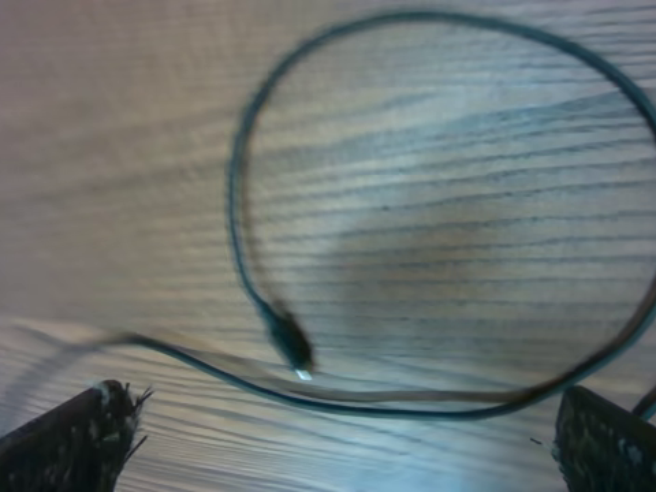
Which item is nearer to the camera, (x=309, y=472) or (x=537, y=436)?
(x=537, y=436)

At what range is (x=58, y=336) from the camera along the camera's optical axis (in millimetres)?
257

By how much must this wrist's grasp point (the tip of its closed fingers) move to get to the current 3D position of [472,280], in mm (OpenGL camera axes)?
(58, 19, -96)

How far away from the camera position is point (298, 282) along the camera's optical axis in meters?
0.213

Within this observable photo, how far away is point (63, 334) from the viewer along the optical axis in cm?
25.5

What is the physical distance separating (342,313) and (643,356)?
0.128 m

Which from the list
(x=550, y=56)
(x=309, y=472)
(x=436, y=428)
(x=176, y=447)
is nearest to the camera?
(x=550, y=56)

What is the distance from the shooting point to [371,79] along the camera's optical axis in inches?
7.61

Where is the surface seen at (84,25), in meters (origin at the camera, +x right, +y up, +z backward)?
(-0.124, 0.112, -0.230)

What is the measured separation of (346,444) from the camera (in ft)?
0.708

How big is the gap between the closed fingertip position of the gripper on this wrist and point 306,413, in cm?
13.5

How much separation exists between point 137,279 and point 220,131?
90 mm

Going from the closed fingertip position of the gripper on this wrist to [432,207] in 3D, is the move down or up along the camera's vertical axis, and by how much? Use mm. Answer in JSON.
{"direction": "up", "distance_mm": 51}

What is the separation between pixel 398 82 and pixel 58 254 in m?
0.203

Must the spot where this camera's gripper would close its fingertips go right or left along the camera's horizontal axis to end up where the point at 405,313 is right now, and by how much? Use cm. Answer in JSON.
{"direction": "right", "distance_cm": 3.0}

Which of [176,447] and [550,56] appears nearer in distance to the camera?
[550,56]

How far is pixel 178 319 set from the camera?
23.4cm

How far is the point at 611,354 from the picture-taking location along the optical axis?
178 millimetres

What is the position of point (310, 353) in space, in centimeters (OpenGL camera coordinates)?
(-0.8, -5.2, -21.5)

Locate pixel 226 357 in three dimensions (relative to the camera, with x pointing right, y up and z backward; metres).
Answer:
(-0.051, -0.057, -0.229)

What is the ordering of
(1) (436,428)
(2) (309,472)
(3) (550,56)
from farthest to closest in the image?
(2) (309,472), (1) (436,428), (3) (550,56)

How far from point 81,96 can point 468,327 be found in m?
0.225

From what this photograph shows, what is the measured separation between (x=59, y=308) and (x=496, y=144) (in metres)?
0.244

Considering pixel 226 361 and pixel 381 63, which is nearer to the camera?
pixel 381 63

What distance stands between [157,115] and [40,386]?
0.172m

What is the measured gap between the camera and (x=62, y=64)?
237mm

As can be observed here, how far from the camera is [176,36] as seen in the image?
0.217 m
